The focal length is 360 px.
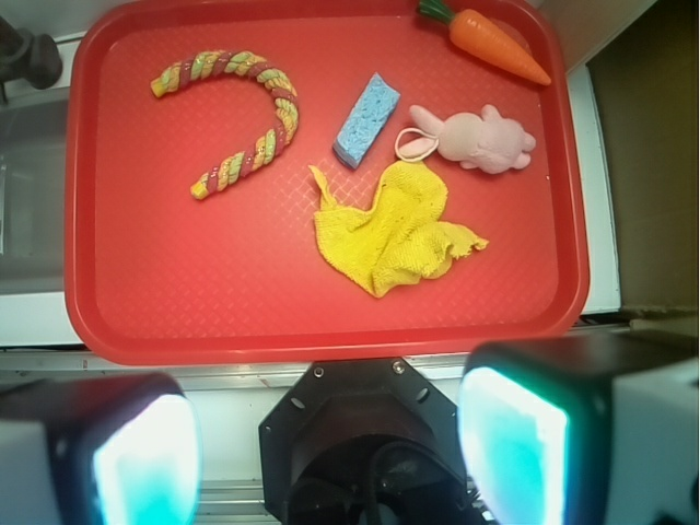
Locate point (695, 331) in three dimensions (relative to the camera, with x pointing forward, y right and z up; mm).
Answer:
(237, 269, -48)

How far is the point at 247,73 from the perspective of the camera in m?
0.291

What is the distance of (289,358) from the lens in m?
0.273

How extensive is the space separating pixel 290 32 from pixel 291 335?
0.254 metres

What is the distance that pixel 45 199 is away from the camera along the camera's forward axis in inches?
11.37

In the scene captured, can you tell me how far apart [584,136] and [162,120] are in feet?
1.199

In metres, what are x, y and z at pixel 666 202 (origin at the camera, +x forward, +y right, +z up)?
(0.250, 0.254, 0.049)

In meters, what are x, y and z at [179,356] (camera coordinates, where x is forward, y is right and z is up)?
(0.270, -0.116, -0.067)

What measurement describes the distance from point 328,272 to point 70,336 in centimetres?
21.9

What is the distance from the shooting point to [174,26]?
0.973ft

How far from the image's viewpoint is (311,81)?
0.296 m

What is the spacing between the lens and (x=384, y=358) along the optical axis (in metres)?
0.273

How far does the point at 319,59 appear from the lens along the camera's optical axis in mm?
297

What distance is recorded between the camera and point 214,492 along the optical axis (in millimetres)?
277

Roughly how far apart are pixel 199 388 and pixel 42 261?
0.171 m

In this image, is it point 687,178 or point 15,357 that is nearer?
point 687,178

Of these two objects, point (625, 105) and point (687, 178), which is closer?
point (687, 178)

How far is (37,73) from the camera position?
280 millimetres

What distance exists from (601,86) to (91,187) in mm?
450

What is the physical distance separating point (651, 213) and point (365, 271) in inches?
9.17
